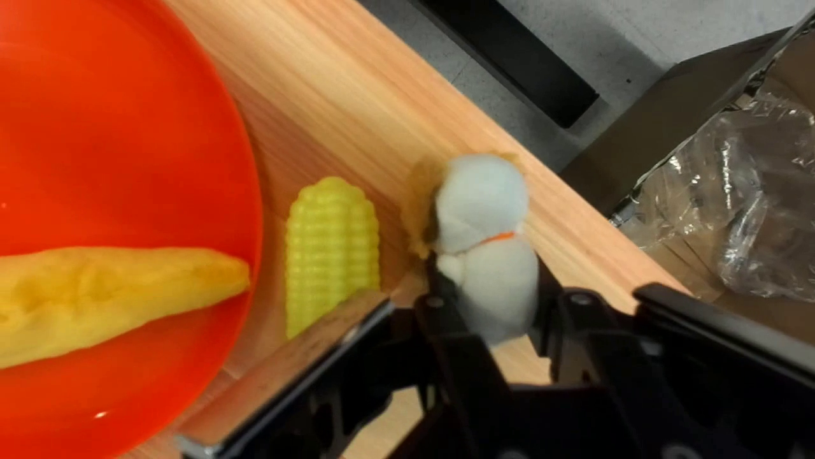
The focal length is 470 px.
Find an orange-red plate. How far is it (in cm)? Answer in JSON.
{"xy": [128, 174], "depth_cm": 18.0}
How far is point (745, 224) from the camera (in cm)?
79.3
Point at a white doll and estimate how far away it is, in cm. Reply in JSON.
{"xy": [465, 209], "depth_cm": 14.9}
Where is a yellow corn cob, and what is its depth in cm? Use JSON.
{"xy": [332, 225], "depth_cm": 16.0}
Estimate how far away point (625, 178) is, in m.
0.494
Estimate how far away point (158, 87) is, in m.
0.176
